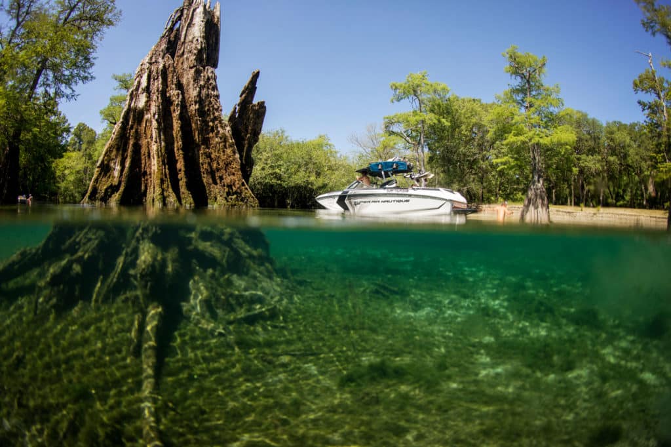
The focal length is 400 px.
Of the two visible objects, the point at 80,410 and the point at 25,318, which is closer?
the point at 80,410

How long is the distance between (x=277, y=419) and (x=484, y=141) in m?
48.7

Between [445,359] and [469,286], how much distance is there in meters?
6.83

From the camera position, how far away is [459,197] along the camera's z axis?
19.5 m

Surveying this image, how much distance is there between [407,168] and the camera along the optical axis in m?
22.0

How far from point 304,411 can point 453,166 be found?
151 feet

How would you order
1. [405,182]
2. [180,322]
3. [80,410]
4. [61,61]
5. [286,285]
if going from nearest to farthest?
[80,410], [180,322], [286,285], [61,61], [405,182]

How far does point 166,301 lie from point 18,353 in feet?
10.6

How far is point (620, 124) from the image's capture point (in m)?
52.8

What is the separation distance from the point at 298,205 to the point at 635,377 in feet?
117

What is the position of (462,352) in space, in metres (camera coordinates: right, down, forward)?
(2.92, 2.95, 9.18)

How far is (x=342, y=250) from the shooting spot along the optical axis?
17094mm

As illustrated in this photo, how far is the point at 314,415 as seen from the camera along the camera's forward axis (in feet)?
22.0

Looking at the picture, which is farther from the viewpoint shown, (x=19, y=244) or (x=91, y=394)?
(x=19, y=244)

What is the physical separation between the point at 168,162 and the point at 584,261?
17941 mm

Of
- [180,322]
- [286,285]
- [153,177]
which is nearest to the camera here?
[180,322]

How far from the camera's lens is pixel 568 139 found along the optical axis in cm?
3325

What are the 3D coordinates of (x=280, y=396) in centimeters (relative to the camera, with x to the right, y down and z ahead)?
(-97, 303, 700)

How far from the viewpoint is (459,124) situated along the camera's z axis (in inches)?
1955

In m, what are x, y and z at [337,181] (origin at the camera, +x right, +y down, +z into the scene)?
(0.17, -4.43, 42.56)

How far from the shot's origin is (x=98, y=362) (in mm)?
7512

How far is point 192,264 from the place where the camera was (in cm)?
1375
